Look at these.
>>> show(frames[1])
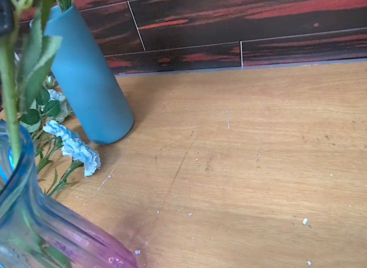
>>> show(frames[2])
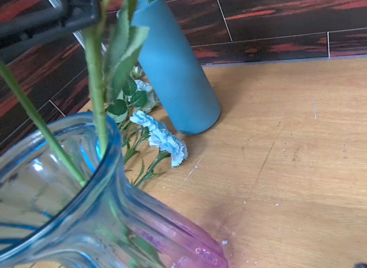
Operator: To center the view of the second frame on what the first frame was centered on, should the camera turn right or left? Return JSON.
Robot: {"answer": "right"}
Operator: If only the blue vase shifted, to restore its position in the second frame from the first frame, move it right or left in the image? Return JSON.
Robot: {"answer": "right"}
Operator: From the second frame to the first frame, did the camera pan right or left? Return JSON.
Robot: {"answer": "right"}
